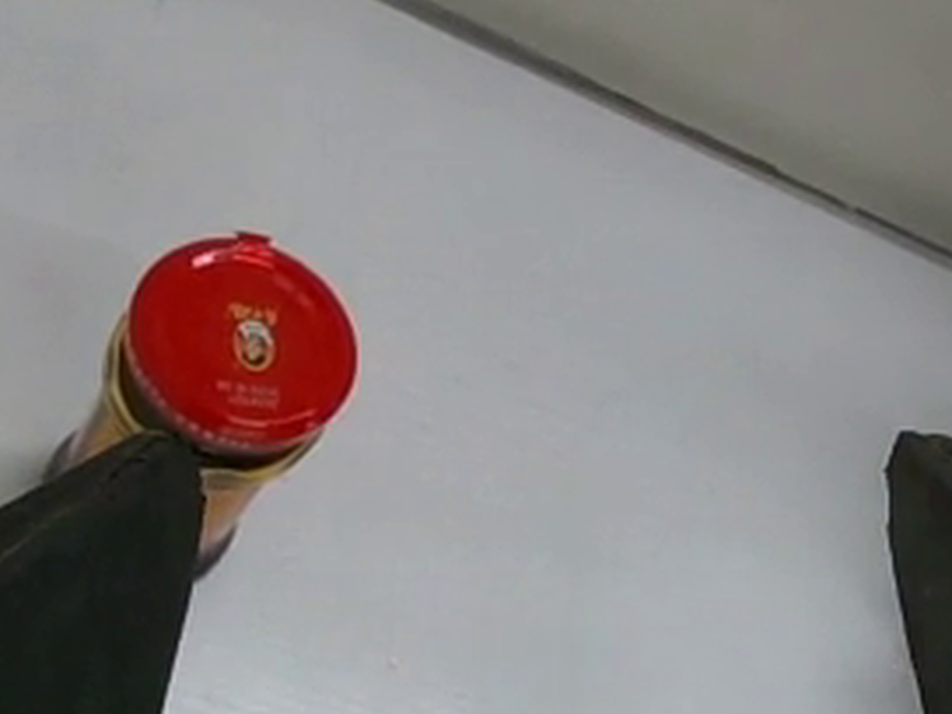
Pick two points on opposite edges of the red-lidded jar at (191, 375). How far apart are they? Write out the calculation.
True span ≈ 6.1 cm
Edge pixels: (120, 328), (307, 452)
Span in the image = √((307 − 120)² + (452 − 328)²) = 224 px
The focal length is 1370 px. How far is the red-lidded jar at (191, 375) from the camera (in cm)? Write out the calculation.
Depth = focal length × true span / span in the image = 1370 × 6.1 / 224 = 37.3 cm
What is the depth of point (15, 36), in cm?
55.7
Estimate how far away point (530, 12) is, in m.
0.711
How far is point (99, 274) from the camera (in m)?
0.520
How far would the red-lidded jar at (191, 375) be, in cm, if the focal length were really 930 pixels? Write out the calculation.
Depth = focal length × true span / span in the image = 930 × 6.1 / 224 = 25.3 cm
